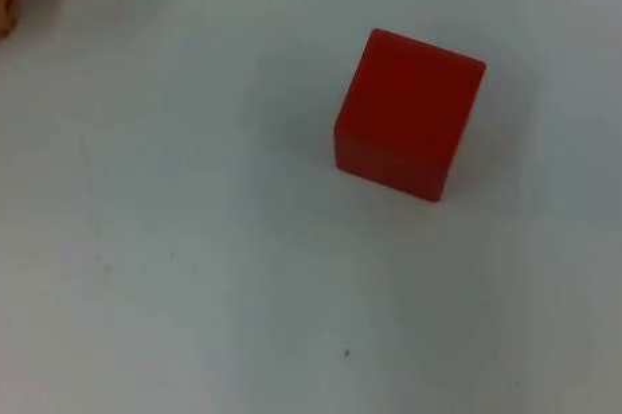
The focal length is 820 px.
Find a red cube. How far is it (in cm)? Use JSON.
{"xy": [409, 114], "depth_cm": 32.9}
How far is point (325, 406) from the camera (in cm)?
34.9
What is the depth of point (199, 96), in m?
0.39
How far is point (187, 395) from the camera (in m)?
0.35
